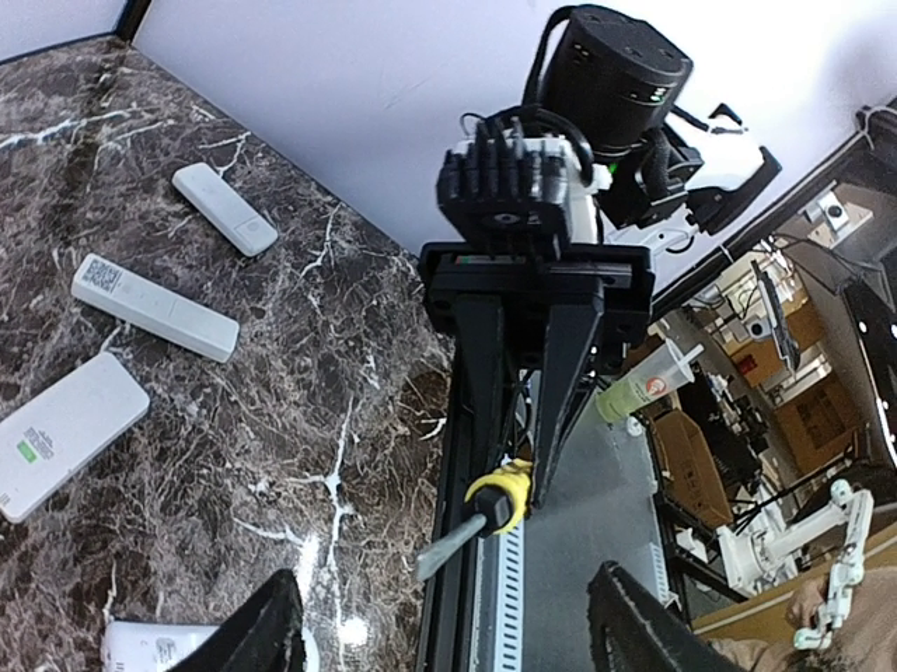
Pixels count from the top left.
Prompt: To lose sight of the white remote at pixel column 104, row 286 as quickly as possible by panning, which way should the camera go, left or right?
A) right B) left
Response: A

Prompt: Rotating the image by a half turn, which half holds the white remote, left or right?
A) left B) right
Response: B

